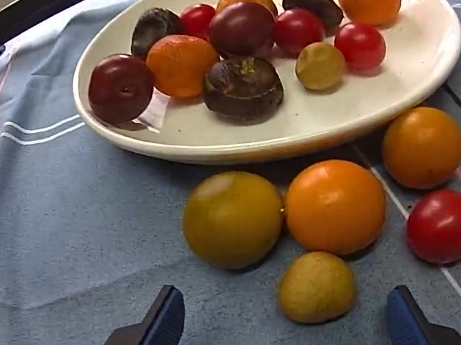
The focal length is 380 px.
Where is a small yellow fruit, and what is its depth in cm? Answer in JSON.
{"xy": [317, 287], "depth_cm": 12.3}
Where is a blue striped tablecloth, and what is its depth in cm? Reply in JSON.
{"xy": [44, 188], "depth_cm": 19.6}
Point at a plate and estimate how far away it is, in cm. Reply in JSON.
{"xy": [435, 66], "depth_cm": 18.0}
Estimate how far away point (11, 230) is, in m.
0.17
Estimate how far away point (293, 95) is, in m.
0.21
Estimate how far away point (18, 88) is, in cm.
28.3
